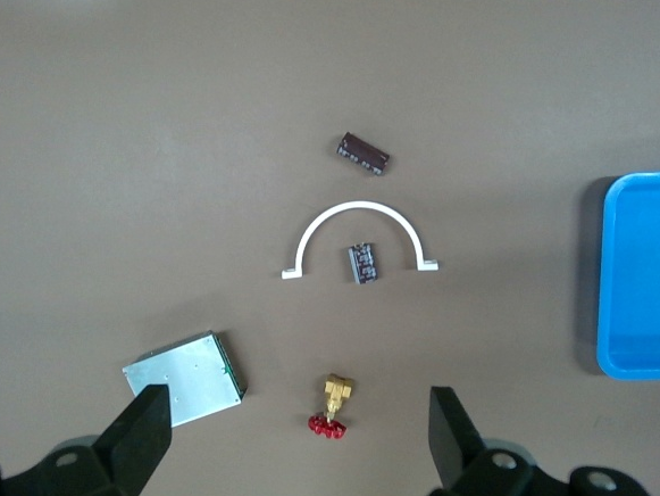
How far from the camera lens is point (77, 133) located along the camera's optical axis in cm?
56.6

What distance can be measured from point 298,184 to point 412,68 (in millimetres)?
204

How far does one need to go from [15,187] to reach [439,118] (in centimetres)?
56.3

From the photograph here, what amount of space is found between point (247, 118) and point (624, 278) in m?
0.532

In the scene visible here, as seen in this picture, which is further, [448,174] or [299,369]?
[299,369]

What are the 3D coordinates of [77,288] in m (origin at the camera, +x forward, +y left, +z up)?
(0.595, 0.344, -0.055)

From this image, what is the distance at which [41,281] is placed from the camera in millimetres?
594

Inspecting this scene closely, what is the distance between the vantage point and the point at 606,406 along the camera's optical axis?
602mm

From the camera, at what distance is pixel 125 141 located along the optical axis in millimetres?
566

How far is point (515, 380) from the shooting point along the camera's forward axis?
600 mm

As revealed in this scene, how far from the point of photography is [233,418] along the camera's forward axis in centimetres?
61.7

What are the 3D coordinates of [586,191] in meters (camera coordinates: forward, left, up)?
(0.562, -0.329, 0.072)

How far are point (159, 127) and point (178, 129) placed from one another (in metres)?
0.025

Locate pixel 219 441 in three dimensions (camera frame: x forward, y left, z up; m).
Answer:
(0.622, 0.156, -0.274)

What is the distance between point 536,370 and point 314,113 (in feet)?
1.487

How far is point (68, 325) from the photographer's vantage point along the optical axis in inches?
23.72

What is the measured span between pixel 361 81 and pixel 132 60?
0.293m

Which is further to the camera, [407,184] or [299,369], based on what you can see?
[299,369]

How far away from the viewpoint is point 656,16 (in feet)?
1.745

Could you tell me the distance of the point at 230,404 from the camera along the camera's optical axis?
1.877 feet

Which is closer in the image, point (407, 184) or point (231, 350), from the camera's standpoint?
point (407, 184)
